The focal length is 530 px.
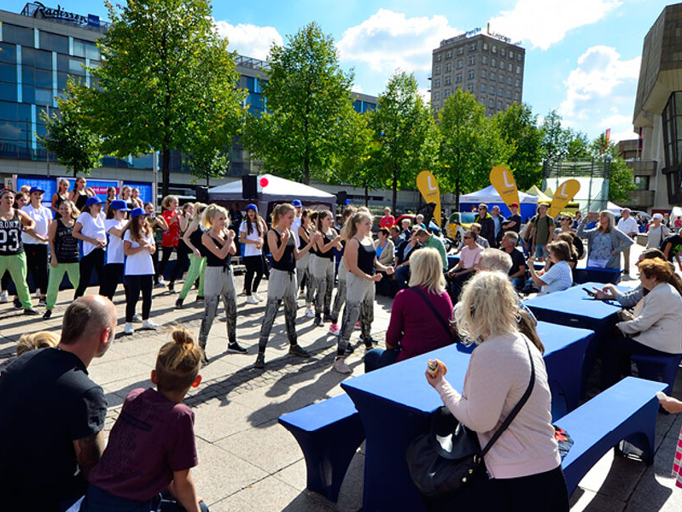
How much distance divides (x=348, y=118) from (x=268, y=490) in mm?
28518

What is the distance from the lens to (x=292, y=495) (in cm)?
357

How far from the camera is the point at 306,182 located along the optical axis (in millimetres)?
29566

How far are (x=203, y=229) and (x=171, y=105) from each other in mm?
15082

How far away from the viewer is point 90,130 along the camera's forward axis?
2095 cm

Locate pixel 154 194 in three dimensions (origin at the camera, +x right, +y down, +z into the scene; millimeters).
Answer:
(-7727, -2541, 21522)

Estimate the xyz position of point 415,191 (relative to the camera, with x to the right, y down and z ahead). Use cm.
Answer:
(899, -791, 6579)

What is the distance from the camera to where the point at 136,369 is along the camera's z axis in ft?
19.4

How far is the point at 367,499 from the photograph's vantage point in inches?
127

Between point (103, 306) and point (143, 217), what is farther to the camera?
point (143, 217)

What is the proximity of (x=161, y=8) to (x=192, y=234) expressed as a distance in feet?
47.7

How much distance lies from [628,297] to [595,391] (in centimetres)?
124

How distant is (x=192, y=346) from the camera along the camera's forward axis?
2.26 meters

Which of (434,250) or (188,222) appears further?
(188,222)

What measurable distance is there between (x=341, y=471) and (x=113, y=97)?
19772 millimetres

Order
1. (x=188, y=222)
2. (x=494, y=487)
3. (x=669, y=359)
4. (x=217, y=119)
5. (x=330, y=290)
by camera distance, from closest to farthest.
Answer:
(x=494, y=487) → (x=669, y=359) → (x=330, y=290) → (x=188, y=222) → (x=217, y=119)

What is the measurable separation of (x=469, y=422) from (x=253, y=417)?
9.57 feet

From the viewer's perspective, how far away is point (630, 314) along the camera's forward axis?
567 cm

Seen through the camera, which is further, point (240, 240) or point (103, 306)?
point (240, 240)

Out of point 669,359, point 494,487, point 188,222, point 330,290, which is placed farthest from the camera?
point 188,222

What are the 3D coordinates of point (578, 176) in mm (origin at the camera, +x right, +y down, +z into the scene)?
(15000, -5054, 34411)

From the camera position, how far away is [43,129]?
46058mm

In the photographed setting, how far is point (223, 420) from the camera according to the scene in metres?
4.70
